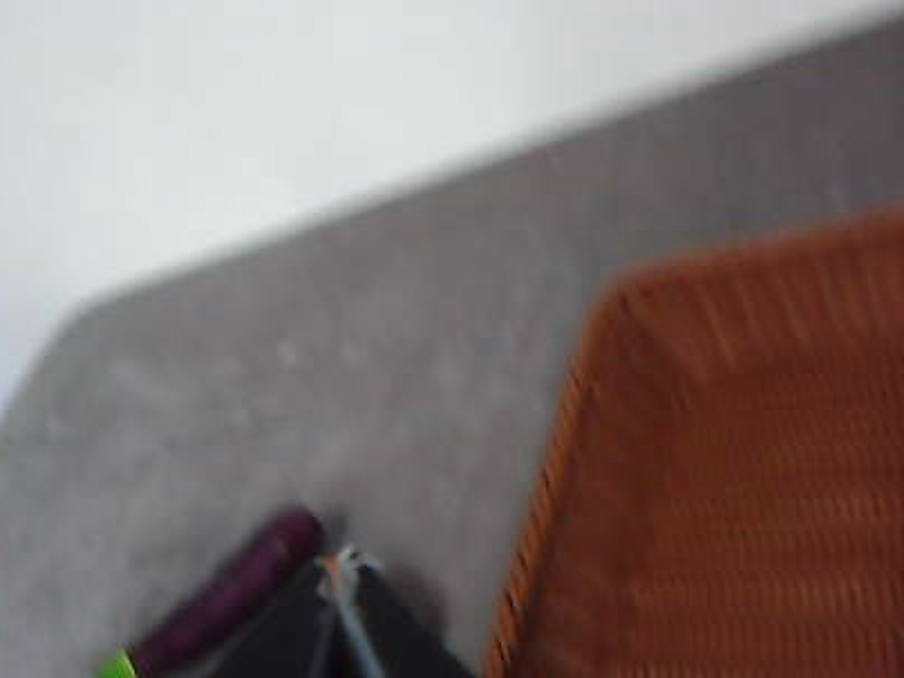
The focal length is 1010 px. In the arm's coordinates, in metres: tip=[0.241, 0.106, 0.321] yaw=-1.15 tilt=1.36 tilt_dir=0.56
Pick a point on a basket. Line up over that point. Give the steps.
Basket: at (802, 529)
Where the gripper would land: below the picture
Offset right in the picture: about 0.058 m
Offset up in the picture: about 0.223 m
Picture right, in the arm's axes = (cos(yaw), sin(yaw)) = (cos(-1.15), sin(-1.15)) = (0.408, -0.913)
Picture up, in the arm's axes = (-sin(yaw), cos(yaw)) = (0.913, 0.408)
Move = offset right * picture right + offset up * picture up = 0.058 * (0.408, -0.913) + 0.223 * (0.913, 0.408) = (0.227, 0.038) m
Target = tip + move = (0.241, 0.106) + (0.227, 0.038) = (0.468, 0.144) m
Length of the move = sqrt(0.227^2 + 0.038^2) = 0.230 m
Already lined up (within 0.02 m)? 0.230 >= 0.02, so no
